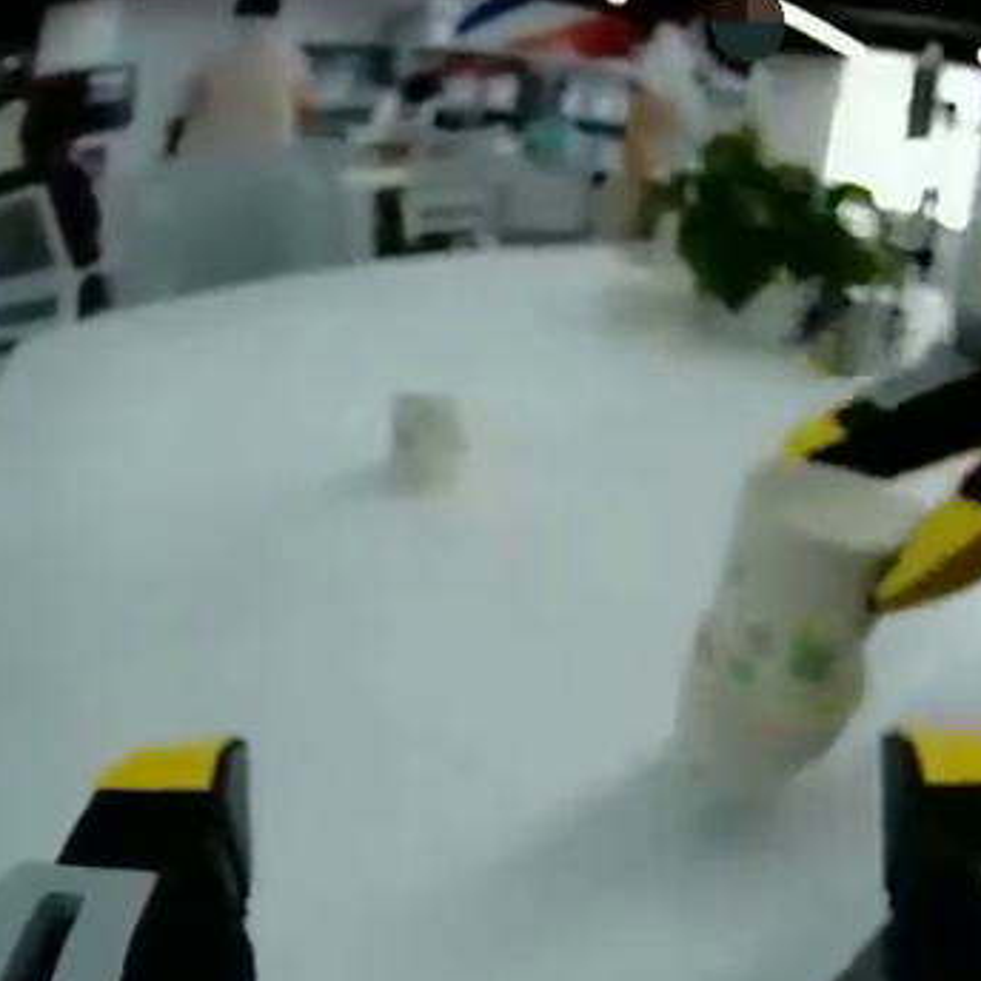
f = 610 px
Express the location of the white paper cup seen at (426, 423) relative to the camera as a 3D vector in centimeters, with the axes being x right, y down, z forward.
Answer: -9.1, -4.5, 43.9
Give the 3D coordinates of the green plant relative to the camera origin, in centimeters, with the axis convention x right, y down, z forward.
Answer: 26.3, -33.9, 68.8
